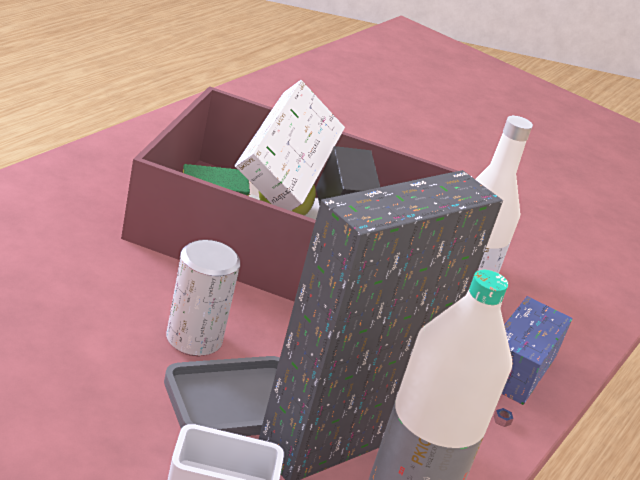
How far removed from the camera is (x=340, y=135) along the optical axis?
5.077 feet

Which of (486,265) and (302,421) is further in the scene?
(486,265)

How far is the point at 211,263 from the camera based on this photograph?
120.6 cm

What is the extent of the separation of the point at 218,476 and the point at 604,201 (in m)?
1.006

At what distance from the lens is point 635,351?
2935 millimetres

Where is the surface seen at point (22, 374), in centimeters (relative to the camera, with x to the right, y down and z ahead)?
(-31.7, 14.3, 117.2)

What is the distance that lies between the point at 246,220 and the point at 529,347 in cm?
37.5

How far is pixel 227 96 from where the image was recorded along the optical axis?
1569 millimetres

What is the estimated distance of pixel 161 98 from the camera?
3549 millimetres

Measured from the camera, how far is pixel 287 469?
1120 millimetres

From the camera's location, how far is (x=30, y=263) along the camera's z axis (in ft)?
4.385

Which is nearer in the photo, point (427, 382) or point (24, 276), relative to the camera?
point (427, 382)

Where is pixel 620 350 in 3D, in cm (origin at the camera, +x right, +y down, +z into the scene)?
(40.0, 14.7, 146.5)

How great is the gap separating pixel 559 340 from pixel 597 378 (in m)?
0.088

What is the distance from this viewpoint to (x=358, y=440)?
3.811 ft

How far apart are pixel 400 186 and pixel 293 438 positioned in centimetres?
27.5

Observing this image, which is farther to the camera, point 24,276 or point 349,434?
point 24,276

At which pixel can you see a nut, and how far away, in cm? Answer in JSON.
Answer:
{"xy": [503, 417], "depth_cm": 127.6}
